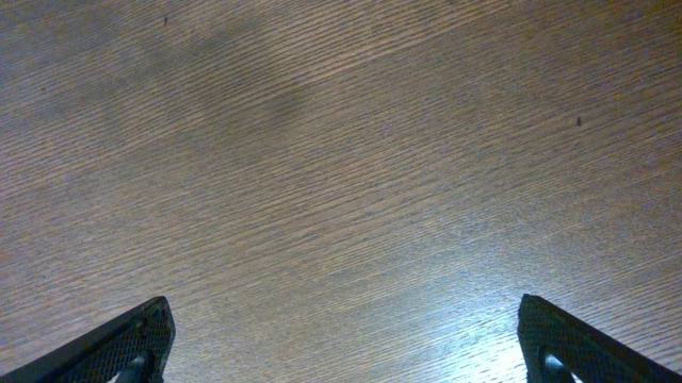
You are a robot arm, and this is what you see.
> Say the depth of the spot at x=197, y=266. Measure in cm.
Estimated at 22 centimetres.
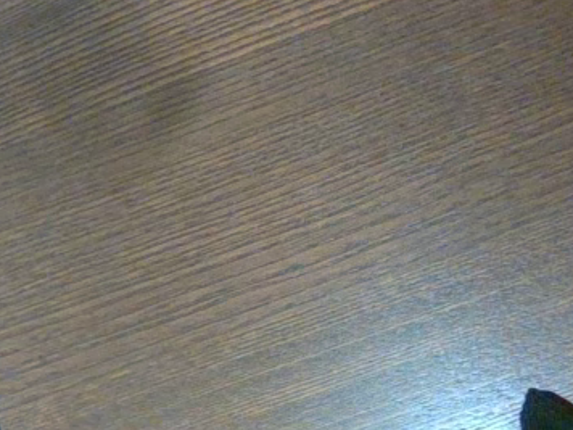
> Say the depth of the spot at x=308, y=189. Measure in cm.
Estimated at 21 centimetres.
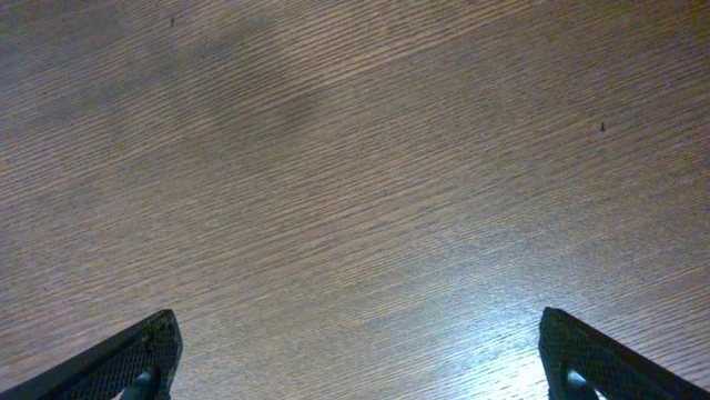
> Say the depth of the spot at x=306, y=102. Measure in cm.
Estimated at 21 centimetres.
